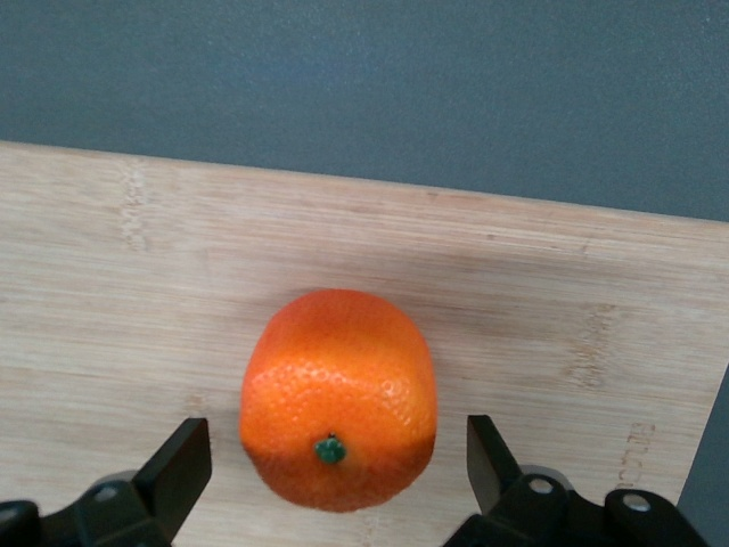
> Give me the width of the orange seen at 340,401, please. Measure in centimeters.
6.1 centimeters
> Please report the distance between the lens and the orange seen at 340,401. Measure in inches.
4.9 inches
